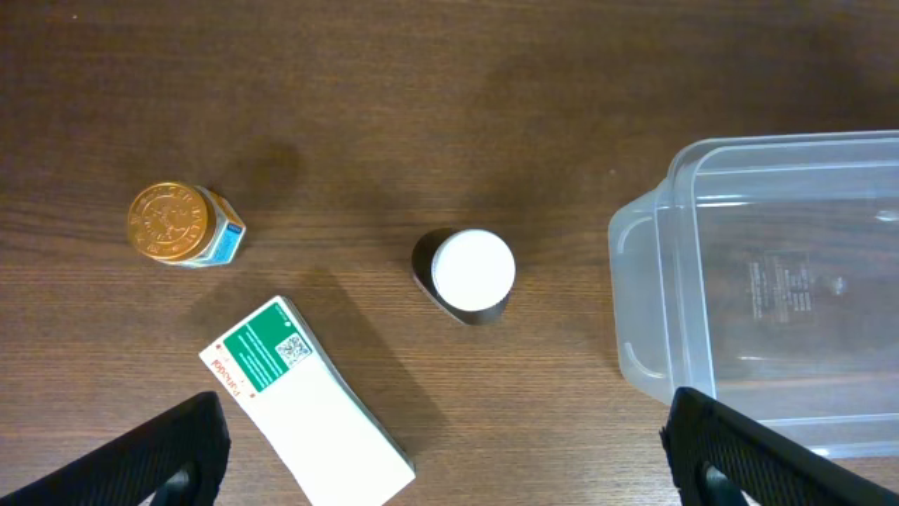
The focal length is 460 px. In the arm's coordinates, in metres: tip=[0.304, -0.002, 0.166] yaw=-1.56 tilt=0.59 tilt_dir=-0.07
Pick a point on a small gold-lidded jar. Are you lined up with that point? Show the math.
Small gold-lidded jar: pixel (186, 225)
Going straight down, the gripper lands at: (433, 349)
Offset right in the picture ≈ -0.121 m
Offset up in the picture ≈ 0.062 m
Picture right, in the arm's axes = (cos(yaw), sin(yaw)) = (cos(-1.56), sin(-1.56)) = (0.011, -1.000)
Picture up, in the arm's axes = (-sin(yaw), cos(yaw)) = (1.000, 0.011)
Move = offset right × picture right + offset up × picture up = -0.121 × (0.011, -1.000) + 0.062 × (1.000, 0.011) = (0.061, 0.122) m
Goal = tip + move = (0.304, -0.002) + (0.061, 0.122) = (0.365, 0.120) m
Distance to move = √(0.061² + 0.122²) = 0.136 m
Lined up (within 0.02 m)? 0.136 ≥ 0.02, so no
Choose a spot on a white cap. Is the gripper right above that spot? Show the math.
White cap: pixel (472, 266)
Going straight down, the gripper lands at: (433, 349)
Offset right in the picture ≈ 0.011 m
Offset up in the picture ≈ 0.038 m
Picture right, in the arm's axes = (cos(yaw), sin(yaw)) = (cos(-1.56), sin(-1.56)) = (0.011, -1.000)
Picture up, in the arm's axes = (-sin(yaw), cos(yaw)) = (1.000, 0.011)
Move = offset right × picture right + offset up × picture up = 0.011 × (0.011, -1.000) + 0.038 × (1.000, 0.011) = (0.038, -0.011) m
Goal = tip + move = (0.304, -0.002) + (0.038, -0.011) = (0.342, -0.013) m
Distance to move = √(0.038² + (-0.011)²) = 0.040 m
Lined up (within 0.02 m)? 0.040 ≥ 0.02, so no
